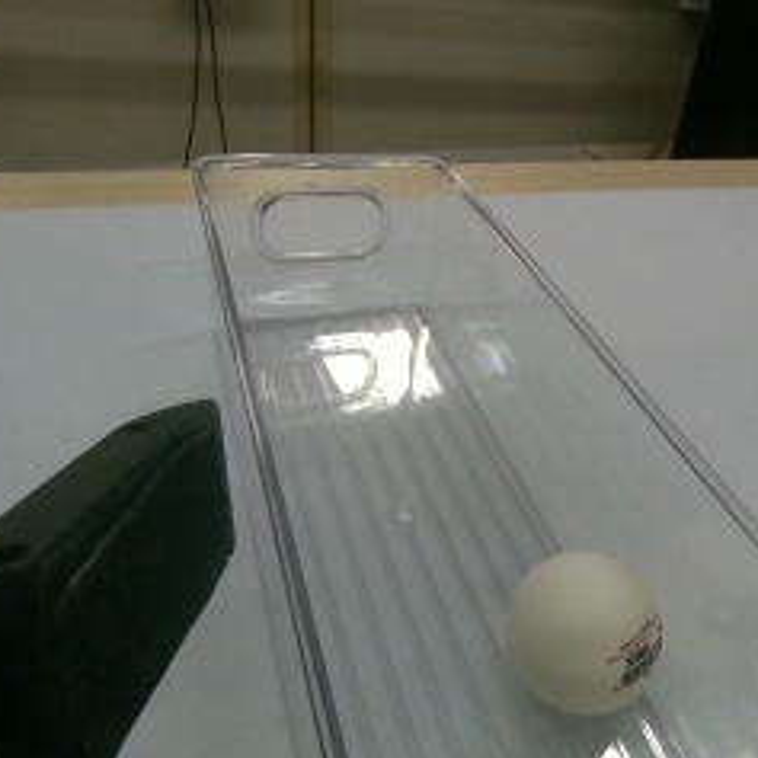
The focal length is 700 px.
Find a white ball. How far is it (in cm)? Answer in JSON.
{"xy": [586, 631], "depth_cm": 17.0}
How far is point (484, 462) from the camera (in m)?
0.26
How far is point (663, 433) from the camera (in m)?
0.18
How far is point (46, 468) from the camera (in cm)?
23.1
